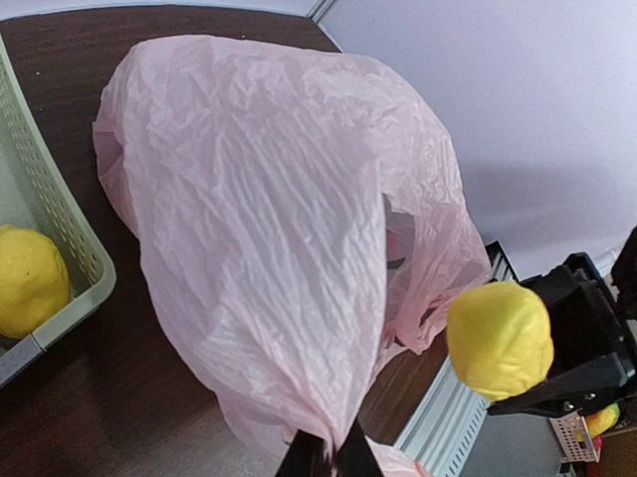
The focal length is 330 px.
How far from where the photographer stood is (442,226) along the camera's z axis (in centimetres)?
25.1

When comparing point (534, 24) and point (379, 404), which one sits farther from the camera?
point (534, 24)

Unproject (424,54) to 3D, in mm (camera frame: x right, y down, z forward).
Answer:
(212, -422, 625)

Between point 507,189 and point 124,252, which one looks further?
point 507,189

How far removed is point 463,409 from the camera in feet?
1.36

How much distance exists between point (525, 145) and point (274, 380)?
69.1 cm

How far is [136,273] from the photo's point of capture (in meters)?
0.25

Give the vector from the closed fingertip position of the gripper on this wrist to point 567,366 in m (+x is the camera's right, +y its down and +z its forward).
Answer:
(0.161, 0.026, 0.083)

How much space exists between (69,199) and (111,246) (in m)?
0.09

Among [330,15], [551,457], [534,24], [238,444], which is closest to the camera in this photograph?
[238,444]

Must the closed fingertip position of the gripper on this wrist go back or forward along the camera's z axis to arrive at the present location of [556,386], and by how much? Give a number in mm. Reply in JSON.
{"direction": "forward", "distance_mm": 44}

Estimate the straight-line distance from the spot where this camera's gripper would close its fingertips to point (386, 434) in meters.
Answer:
0.29

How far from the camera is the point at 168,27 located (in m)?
0.39

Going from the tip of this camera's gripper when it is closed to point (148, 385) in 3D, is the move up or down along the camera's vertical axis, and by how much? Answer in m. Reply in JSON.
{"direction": "down", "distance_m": 0.053}

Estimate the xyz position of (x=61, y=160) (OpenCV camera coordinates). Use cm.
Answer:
(-24.9, -8.2, 23.9)

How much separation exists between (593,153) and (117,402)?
798 mm

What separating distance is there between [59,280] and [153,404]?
0.390 ft

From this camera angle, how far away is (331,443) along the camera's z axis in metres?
0.07

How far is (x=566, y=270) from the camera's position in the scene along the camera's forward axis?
7.13 inches

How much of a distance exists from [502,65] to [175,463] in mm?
784

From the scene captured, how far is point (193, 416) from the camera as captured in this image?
9.07 inches

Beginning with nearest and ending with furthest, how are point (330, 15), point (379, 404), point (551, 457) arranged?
point (379, 404)
point (551, 457)
point (330, 15)

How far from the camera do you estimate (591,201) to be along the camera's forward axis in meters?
0.53

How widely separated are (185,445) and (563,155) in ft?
2.45

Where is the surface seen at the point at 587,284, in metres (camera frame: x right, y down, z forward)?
(0.160, 0.022, 0.162)

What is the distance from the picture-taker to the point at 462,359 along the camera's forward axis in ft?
0.42

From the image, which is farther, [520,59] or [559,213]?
[559,213]
